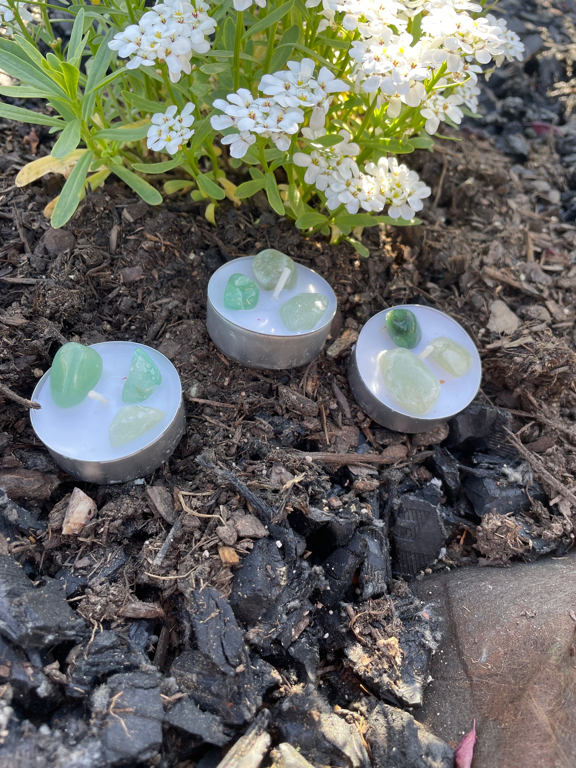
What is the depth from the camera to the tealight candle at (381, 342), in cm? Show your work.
Edges: (347, 368), (481, 368)
Actual size across the line of sight ≈ 4.0 cm
Apparent size = 481 - 347 = 134 px
Focal length ≈ 600 px
Depth = focal length * actual size / apparent size = 600 * 4.0 / 134 = 17.9 cm
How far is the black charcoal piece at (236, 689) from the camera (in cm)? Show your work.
Edges: (178, 656), (256, 713)
Actual size across the line of sight ≈ 2.0 cm
Apparent size = sqrt((256 - 178)^2 + (713 - 656)^2) = 97 px
Depth = focal length * actual size / apparent size = 600 * 2.0 / 97 = 12.4 cm
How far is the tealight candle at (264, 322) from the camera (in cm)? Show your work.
Edges: (207, 312), (335, 312)
Actual size across the line of sight ≈ 3.6 cm
Apparent size = 335 - 207 = 128 px
Depth = focal length * actual size / apparent size = 600 * 3.6 / 128 = 16.9 cm
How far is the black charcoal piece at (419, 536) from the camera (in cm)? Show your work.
Edges: (406, 496), (410, 576)
Actual size across the line of sight ≈ 2.1 cm
Apparent size = sqrt((410 - 406)^2 + (576 - 496)^2) = 80 px
Depth = focal length * actual size / apparent size = 600 * 2.1 / 80 = 15.8 cm
